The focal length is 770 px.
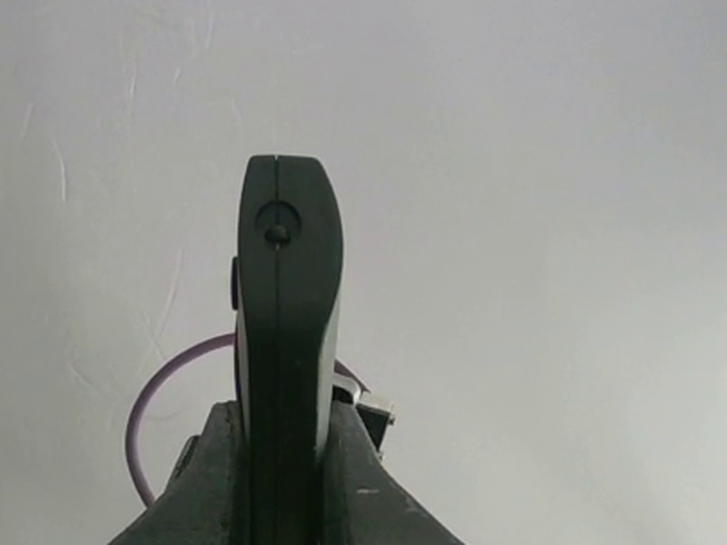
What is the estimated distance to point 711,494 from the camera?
3.088 feet

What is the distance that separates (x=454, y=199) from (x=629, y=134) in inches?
8.59

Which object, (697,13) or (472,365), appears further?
(697,13)

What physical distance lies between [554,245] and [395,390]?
240mm

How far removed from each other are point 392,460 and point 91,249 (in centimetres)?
39.0

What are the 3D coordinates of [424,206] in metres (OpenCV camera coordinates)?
(0.063, -0.070, 0.844)

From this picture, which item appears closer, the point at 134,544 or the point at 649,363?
the point at 134,544

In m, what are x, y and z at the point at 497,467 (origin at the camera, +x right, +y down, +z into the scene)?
(0.149, 0.220, 0.874)

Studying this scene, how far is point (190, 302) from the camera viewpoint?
0.786 meters

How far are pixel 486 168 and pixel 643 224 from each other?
19.9 cm

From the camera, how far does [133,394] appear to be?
772mm

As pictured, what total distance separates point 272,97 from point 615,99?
384 millimetres

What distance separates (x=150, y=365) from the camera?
2.547ft

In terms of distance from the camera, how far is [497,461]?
34.40 inches

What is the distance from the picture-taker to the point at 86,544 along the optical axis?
30.07 inches

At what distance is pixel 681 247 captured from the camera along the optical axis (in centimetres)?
92.0

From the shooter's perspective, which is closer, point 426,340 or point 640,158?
point 426,340

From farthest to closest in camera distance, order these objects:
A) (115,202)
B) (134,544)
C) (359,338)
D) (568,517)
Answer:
(568,517) → (359,338) → (115,202) → (134,544)

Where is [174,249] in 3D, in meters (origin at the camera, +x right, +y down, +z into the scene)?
(-0.195, -0.023, 0.781)

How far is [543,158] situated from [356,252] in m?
0.235

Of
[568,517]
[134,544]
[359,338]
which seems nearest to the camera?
[134,544]

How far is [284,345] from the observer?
9.6 cm

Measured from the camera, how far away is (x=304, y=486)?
10.7 centimetres
